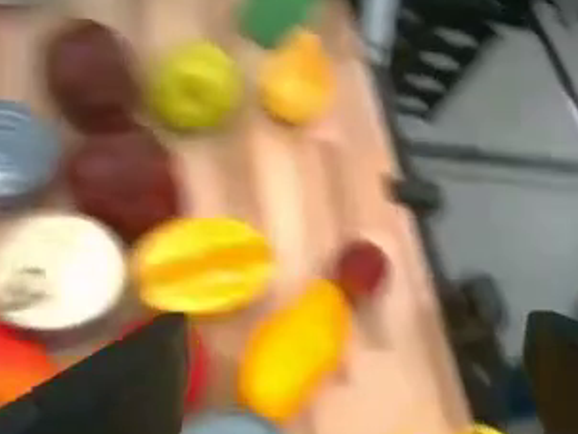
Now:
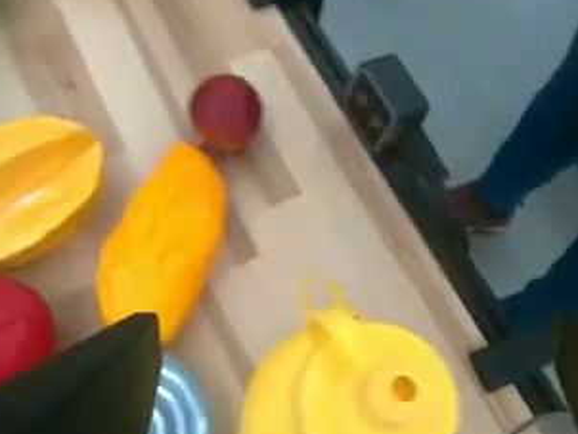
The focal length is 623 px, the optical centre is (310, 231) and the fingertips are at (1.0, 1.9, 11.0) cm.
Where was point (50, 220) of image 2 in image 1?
[226, 297]
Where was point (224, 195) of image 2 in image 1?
[343, 330]
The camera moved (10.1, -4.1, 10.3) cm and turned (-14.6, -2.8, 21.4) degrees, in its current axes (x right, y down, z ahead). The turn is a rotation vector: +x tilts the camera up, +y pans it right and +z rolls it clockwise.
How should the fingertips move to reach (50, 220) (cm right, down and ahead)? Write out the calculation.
Match in image 1: (226, 297)
Lens distortion: small
Without the rotation = (226, 297) rotated by (14.6, 2.8, -21.4) degrees = (257, 162)
Parallax in x = 257 - 50 = 207 px
Pixels from centre = 257 - 310 = -53 px
Depth = (focal length · move right - pixels from centre · move ahead) / parallax = (623 · 10.1 - (-53) · 10.3) / 207 = (6292.3 - (-545.9)) / 207 = 6838.2 / 207 = 33.0 cm
Right of the camera = (x - centre x) · depth / focal length = (50 - 310) · 33.0 / 623 = -13.8 cm
Down from the camera = (y - centre y) · depth / focal length = (220 - 231) · 33.0 / 623 = -0.6 cm
From the fingertips = (right, down, depth) - fingertips = (-13.8, -0.6, 33.0) - (1.0, 1.9, 11.0) = (-14.8, -2.5, 22.0) cm
Between the fingers? no
